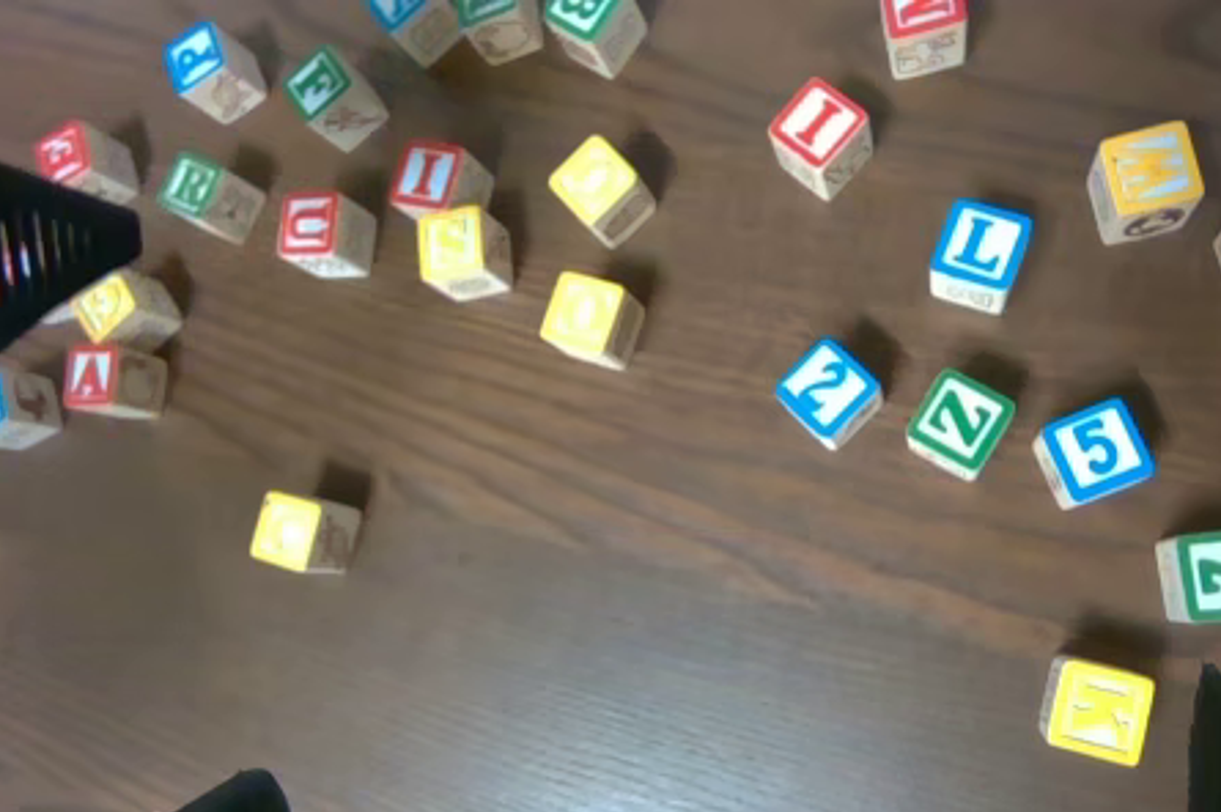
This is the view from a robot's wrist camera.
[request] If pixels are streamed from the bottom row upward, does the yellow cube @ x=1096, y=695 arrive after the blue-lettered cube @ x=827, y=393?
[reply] no
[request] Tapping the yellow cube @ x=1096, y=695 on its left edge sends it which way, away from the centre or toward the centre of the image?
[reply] away from the centre
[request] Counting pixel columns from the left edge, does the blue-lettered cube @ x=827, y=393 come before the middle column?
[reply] no
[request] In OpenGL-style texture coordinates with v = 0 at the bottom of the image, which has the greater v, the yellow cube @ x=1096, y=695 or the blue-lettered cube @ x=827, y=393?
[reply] the blue-lettered cube
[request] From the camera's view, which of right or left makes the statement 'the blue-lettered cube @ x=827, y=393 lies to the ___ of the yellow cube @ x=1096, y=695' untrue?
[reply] right
